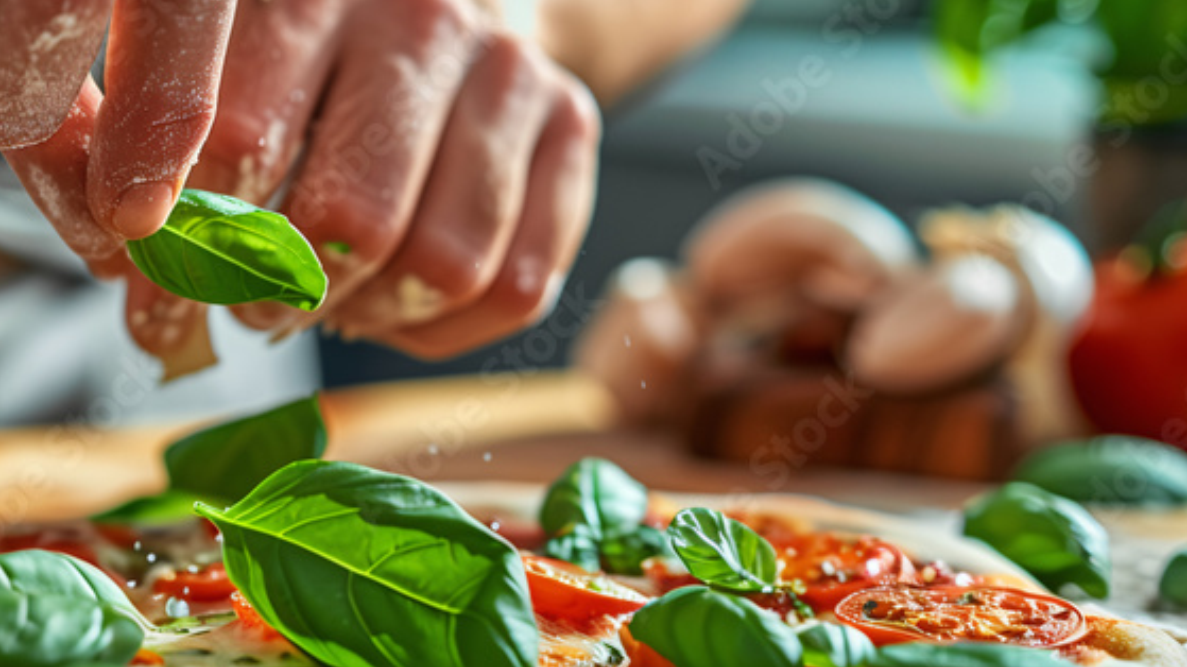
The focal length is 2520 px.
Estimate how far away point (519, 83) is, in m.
0.60
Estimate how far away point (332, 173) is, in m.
0.57
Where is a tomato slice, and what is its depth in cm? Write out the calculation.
Location: (962, 614)
Endpoints: (835, 608), (1084, 621)
Apparent span = sqrt((1084 - 835)^2 + (621 - 608)^2) = 249 px
Actual span ≈ 4.9 cm
Distance = focal length * actual span / apparent span = 2520 * 4.9 / 249 = 49.6 cm
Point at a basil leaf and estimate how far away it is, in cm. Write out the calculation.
Location: (383, 576)
Endpoints: (204, 504), (536, 648)
Apparent span = sqrt((536 - 204)^2 + (648 - 504)^2) = 362 px
Actual span ≈ 6.4 cm
Distance = focal length * actual span / apparent span = 2520 * 6.4 / 362 = 44.6 cm
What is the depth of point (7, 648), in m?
0.43
